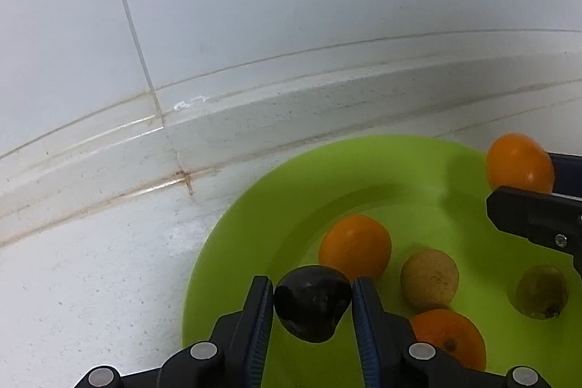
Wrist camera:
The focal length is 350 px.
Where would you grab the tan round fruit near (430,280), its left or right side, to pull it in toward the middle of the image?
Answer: left
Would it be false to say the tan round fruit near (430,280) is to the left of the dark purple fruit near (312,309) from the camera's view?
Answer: yes
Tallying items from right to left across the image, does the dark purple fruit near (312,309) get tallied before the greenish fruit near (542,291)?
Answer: no
